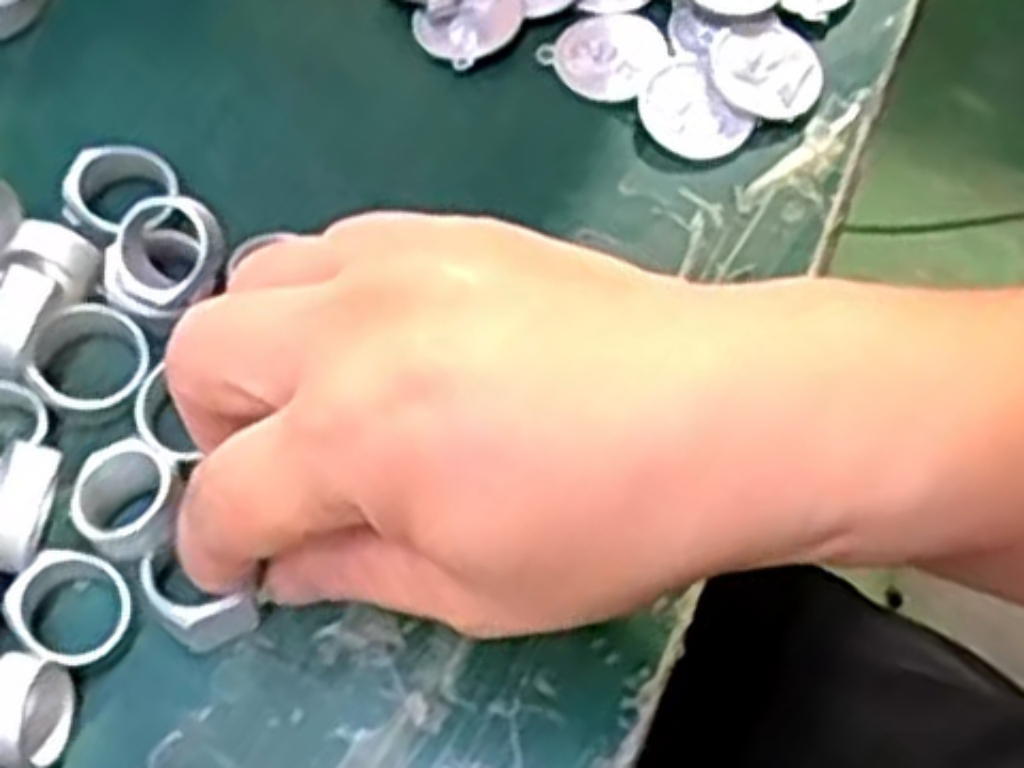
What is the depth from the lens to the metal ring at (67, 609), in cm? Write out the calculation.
Edges: (1, 609), (133, 609)
Physical span parallel to the image plane ≈ 2.7 cm
Span in pixels = 133 - 1 = 132 px
Focal length ≈ 1440 px
Distance = focal length × physical span / span in pixels = 1440 × 2.7 / 132 = 29.5 cm
